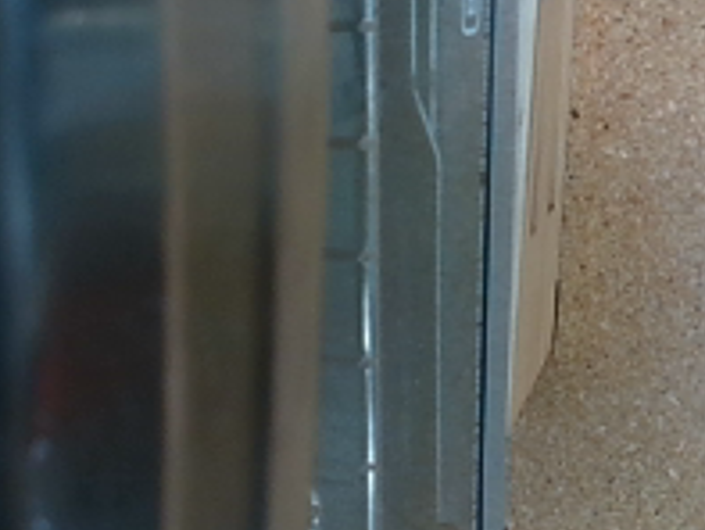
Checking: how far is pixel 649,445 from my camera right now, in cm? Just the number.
30.5
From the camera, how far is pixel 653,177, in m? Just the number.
0.286
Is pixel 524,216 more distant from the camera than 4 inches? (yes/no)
Yes.
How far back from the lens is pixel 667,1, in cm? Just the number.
27.3
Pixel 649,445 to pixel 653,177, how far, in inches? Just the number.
3.0
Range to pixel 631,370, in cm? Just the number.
30.1
